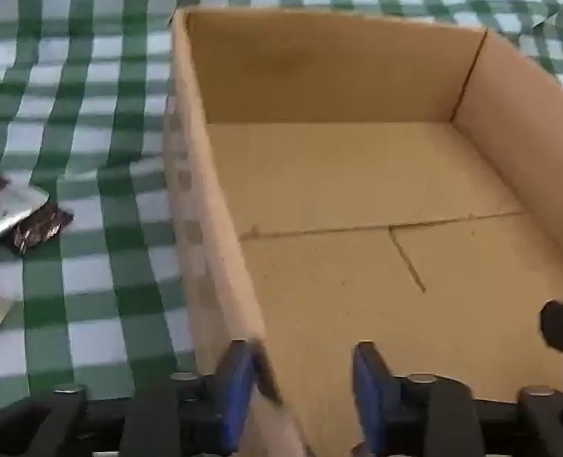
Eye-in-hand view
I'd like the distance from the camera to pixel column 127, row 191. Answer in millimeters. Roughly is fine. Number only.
407

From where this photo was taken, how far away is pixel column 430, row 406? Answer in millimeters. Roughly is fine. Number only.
91

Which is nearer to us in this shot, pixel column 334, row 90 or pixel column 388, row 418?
pixel column 388, row 418

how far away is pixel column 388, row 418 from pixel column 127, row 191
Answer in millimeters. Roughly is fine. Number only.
345

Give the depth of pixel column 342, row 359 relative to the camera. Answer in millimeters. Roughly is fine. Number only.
290

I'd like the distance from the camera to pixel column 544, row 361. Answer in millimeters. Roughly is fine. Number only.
303

